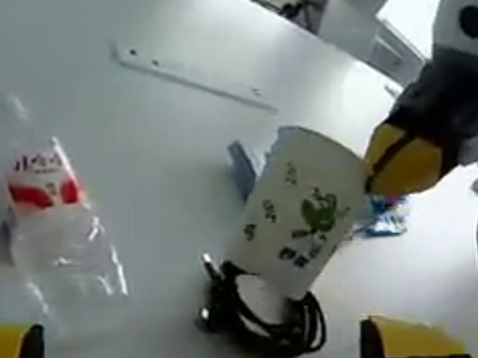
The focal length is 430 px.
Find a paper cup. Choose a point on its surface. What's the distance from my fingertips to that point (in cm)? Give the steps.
Where the fingertips would meet: at (193, 304), depth ≈ 12.4 cm
Paper cup: at (304, 205), depth ≈ 21.5 cm
Ahead = object depth - fingertip depth = 21.5 - 12.4 = 9.1 cm
Right of the fingertips ≈ 5.6 cm
Down from the fingertips ≈ -1.6 cm
Distance = √(ahead² + right² + down²) = √(9.1² + 5.6² + (-1.6)²) = 10.8 cm
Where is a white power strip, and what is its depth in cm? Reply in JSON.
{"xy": [134, 57], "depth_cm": 54.8}
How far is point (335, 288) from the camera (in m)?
0.412
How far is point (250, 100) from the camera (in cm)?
64.8
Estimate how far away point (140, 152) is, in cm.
40.6
